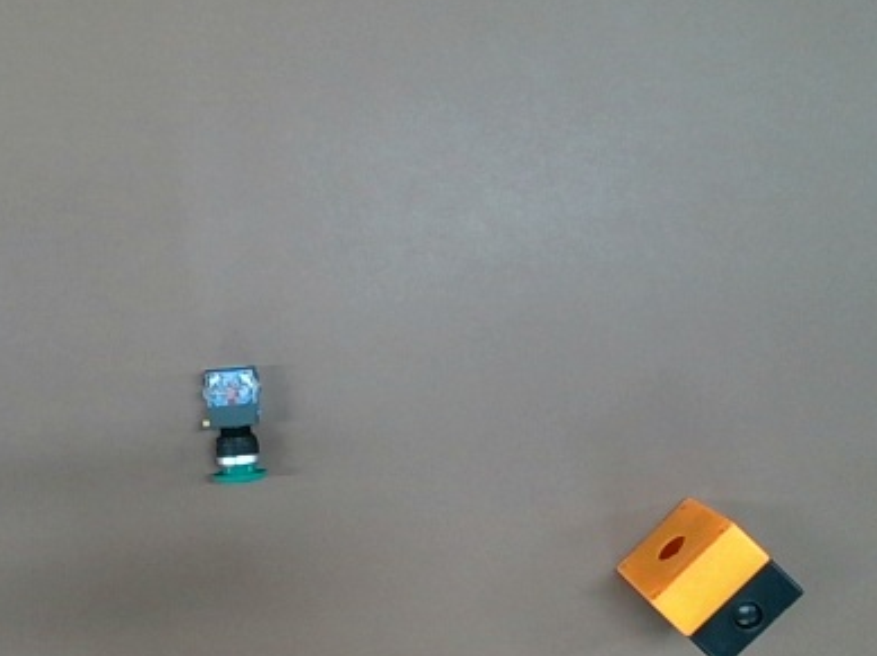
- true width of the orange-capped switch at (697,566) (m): 0.09
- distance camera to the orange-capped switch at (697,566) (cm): 55
